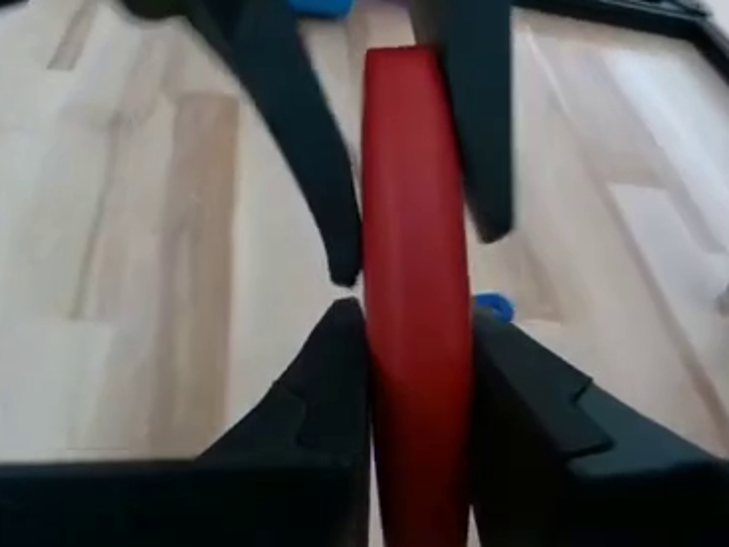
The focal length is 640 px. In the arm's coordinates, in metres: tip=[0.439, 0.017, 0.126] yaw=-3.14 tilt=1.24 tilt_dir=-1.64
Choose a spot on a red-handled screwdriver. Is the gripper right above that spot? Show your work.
Red-handled screwdriver: pixel (415, 383)
Spot straight below the gripper: (423, 330)
Gap right in the picture ≈ -0.008 m
Gap up in the picture ≈ -0.023 m
Picture right, in the arm's axes = (cos(yaw), sin(yaw)) = (cos(-3.14), sin(-3.14)) = (-1.000, -0.002)
Picture up, in the arm's axes = (-sin(yaw), cos(yaw)) = (0.002, -1.000)
Move = gap right * picture right + gap up * picture up = -0.008 * (-1.000, -0.002) + (-0.023) * (0.002, -1.000) = (0.008, 0.023) m
New position = tip + move = (0.439, 0.017) + (0.008, 0.023) = (0.447, 0.040) m
Length of the move = sqrt(0.008^2 + 0.023^2) = 0.024 m
Lined up (within 0.02 m)? 0.024 >= 0.02, so no
